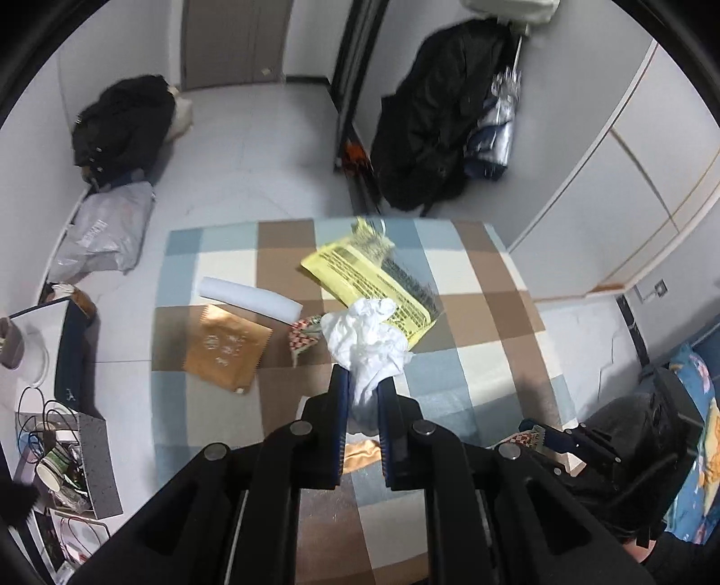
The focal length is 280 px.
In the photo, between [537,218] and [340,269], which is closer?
[340,269]

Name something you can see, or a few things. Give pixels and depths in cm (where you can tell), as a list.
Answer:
- paper cup (51, 472)
- brown paper bag (225, 347): 20.4 cm
- plastic bag (104, 234)
- crumpled white tissue (367, 335): 12.0 cm
- checked tablecloth (473, 360): 25.7 cm

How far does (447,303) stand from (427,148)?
1.011 feet

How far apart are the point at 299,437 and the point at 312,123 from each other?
1.567 meters

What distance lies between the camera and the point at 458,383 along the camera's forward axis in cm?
24.2

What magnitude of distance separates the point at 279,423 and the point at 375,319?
125 millimetres

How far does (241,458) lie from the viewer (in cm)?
6.4

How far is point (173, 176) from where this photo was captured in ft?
2.761

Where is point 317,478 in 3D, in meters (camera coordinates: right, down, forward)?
(-0.011, 0.044, 0.061)

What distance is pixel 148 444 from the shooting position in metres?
0.439

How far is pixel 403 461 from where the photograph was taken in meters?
0.062

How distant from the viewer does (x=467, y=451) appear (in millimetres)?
64

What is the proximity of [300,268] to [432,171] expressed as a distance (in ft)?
1.047

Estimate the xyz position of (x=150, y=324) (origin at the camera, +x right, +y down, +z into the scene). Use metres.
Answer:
(-0.543, 0.046, 0.572)

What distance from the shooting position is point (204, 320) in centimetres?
20.9

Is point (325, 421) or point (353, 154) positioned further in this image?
point (353, 154)

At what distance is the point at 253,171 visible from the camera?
3.071 ft

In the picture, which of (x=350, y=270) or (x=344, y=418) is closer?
(x=344, y=418)
